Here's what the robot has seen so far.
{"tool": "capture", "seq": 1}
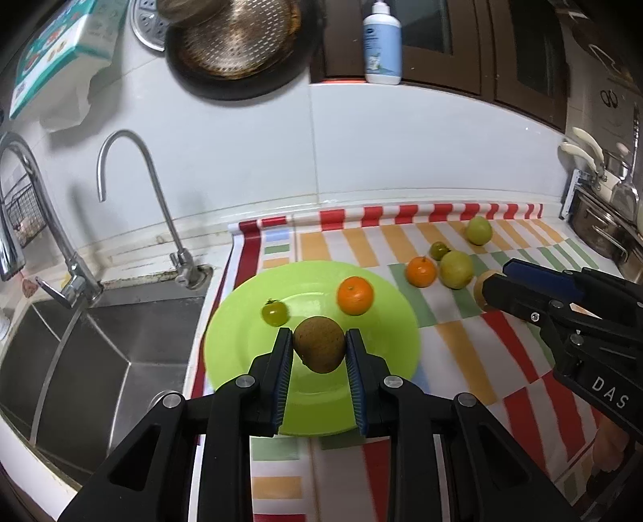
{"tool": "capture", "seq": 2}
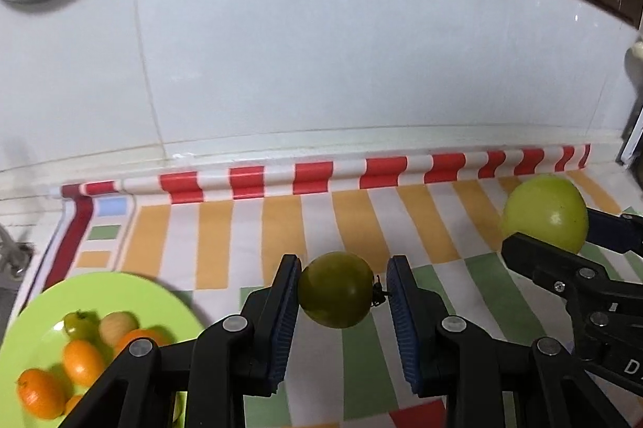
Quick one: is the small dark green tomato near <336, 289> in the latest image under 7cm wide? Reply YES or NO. YES
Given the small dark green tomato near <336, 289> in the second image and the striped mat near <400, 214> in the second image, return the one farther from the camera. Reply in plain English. That's the striped mat.
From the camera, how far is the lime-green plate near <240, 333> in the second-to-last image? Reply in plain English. Around 25cm.
